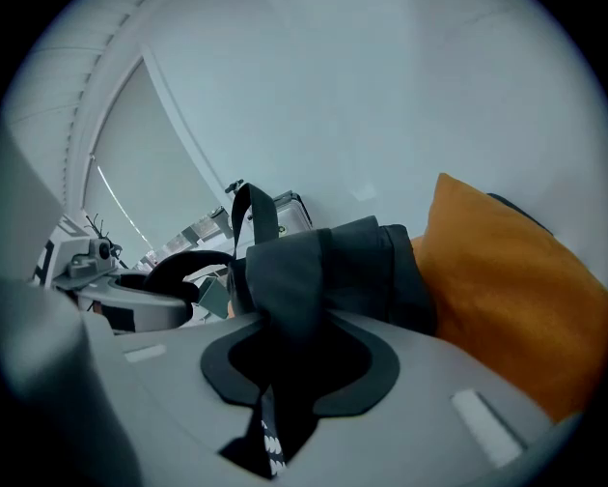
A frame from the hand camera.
Which of these two is further from the camera: the spot at pixel x=376, y=206, the spot at pixel x=269, y=179?
Answer: The spot at pixel x=269, y=179
What's the camera's distance to the spot at pixel x=286, y=172?
Answer: Roughly 98.3 centimetres
In terms of depth, which comes first from the camera: the spot at pixel x=206, y=214 or the spot at pixel x=281, y=173?
Answer: The spot at pixel x=281, y=173
How far into the scene is the spot at pixel x=210, y=165, counting from the camera?
Answer: Roughly 94.0 centimetres
Say the depth of the spot at pixel x=379, y=208.
Answer: Roughly 87.6 centimetres
